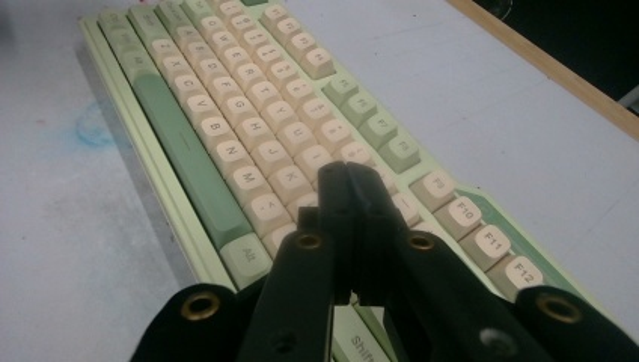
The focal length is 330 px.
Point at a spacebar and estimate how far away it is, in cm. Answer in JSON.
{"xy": [222, 219], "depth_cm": 14.8}
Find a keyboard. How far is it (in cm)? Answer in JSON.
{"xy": [244, 109], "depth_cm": 18.7}
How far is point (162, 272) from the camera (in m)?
0.156
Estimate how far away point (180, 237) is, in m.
0.151
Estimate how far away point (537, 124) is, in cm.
29.1
